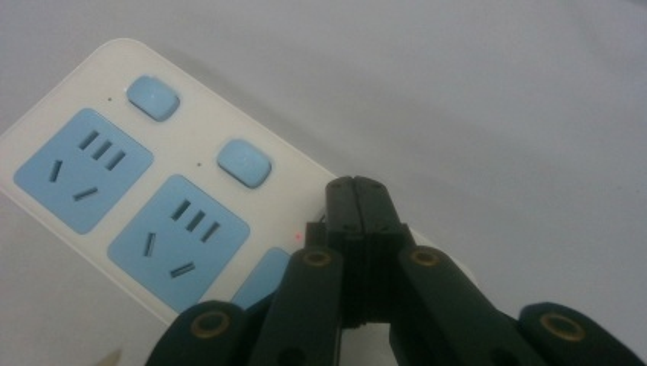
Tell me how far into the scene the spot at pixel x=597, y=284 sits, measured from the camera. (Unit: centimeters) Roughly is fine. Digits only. 14
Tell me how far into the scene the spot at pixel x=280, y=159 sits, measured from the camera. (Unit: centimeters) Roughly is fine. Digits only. 11
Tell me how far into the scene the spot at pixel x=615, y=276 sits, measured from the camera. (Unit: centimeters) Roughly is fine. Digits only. 14
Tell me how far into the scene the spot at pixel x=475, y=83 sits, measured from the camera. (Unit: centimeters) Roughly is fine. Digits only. 16
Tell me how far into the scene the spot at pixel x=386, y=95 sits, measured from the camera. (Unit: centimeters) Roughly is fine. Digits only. 16
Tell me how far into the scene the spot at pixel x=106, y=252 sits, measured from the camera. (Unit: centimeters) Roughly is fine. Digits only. 10
